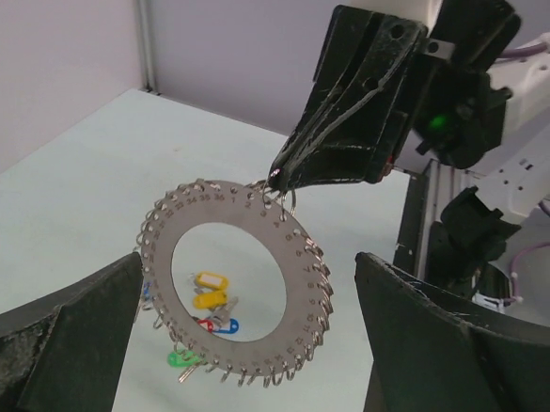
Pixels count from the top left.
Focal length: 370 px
The arm's lateral step to align the jaws with the green-tagged key @ (175, 359) is 94 millimetres left.
To bring the tool in line with the yellow-tagged key @ (214, 298), nudge it left.
Projected onto the approach axis, the distance from the fingertips to the yellow-tagged key @ (214, 298) comes to 165 millimetres.
